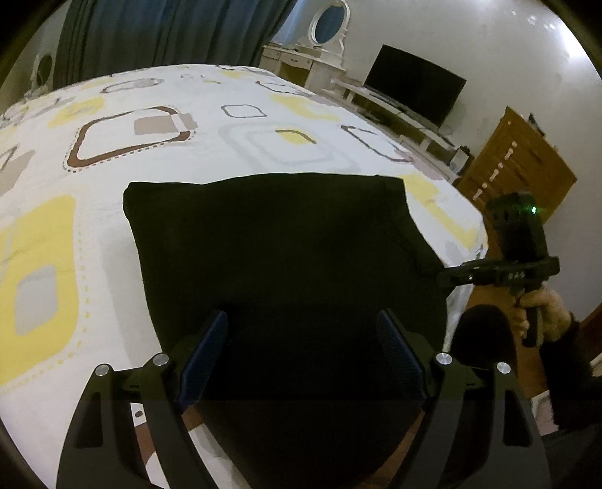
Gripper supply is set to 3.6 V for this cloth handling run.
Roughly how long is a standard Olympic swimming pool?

An Olympic swimming pool is 50 metres long.

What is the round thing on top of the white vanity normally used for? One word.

Grooming

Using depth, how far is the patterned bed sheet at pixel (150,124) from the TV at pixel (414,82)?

77.8 inches.

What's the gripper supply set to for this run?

The gripper supply is set to 3.6 V.

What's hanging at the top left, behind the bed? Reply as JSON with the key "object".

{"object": "curtain"}

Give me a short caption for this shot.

Black cloth held up in a bedroom

